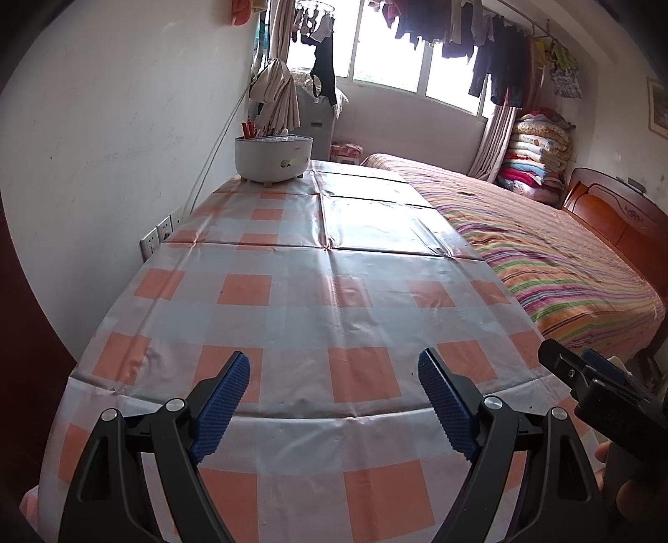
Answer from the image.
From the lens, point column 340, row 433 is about 16.1cm away.
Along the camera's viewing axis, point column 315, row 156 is 196.0cm out.
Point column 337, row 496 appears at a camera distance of 12.2cm.
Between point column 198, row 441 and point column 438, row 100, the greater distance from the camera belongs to point column 438, row 100.
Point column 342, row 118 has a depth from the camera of 216.4cm.
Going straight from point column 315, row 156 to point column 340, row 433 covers 215.2cm.
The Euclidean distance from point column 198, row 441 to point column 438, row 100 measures 309.6cm.
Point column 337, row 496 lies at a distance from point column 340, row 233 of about 36.6cm.
